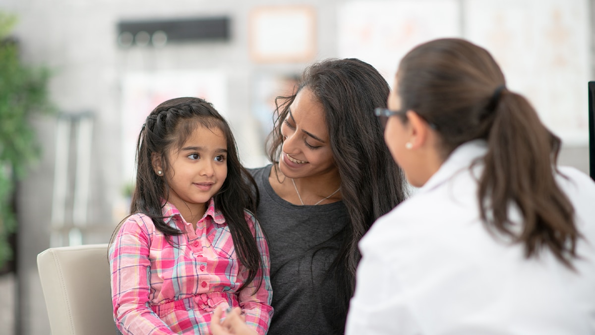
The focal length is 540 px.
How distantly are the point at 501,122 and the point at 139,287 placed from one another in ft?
2.93

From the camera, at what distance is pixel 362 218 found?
4.87ft

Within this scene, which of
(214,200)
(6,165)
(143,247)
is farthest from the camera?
(6,165)

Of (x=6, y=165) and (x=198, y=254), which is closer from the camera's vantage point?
(x=198, y=254)

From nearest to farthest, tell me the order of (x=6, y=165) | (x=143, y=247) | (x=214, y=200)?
(x=143, y=247) → (x=214, y=200) → (x=6, y=165)

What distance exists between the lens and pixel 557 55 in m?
4.01

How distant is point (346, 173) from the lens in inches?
58.9

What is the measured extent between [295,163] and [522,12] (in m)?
3.20

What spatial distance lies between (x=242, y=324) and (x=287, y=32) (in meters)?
3.34

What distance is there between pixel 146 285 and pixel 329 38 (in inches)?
125

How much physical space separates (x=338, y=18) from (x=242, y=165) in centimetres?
275

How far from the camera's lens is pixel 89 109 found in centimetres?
428

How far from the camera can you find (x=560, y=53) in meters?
4.01

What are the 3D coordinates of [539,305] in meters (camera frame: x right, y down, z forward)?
(0.37, 0.21, 0.82)

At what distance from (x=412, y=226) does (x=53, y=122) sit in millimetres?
4099

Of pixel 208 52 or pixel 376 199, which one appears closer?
pixel 376 199

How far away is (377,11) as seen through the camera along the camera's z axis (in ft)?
13.5

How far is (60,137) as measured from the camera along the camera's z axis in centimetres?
420

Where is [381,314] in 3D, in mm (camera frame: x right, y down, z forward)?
(134, 236, 860)

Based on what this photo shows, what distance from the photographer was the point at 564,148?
13.2 ft

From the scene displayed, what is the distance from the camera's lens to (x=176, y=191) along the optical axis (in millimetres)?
1509

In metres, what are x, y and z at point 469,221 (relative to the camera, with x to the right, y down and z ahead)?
(0.27, 0.08, 0.83)

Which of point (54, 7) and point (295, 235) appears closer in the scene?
point (295, 235)
